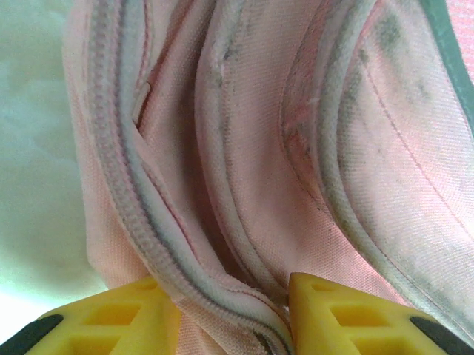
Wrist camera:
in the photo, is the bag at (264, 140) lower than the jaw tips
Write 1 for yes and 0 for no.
0.
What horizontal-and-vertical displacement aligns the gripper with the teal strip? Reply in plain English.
61 mm to the right and 72 mm up, then it's aligned.
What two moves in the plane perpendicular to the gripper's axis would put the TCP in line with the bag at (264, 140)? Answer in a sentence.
In gripper coordinates, pointing the fingers straight at the bag at (264, 140) calls for a shift of 9 mm to the right and 43 mm up.
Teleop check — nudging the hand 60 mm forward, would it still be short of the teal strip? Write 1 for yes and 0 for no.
0
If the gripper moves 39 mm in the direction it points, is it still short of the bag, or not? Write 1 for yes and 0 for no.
0
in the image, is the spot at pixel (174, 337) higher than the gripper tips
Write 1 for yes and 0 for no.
0.
